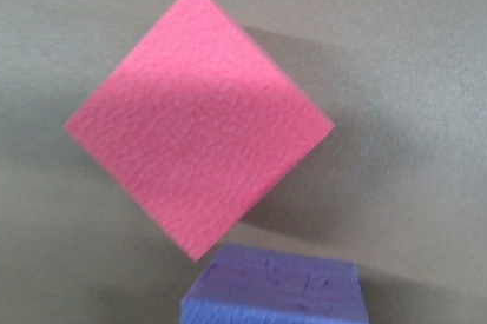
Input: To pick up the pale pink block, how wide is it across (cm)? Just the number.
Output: 5.9
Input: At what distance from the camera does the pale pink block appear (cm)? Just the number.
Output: 13.6
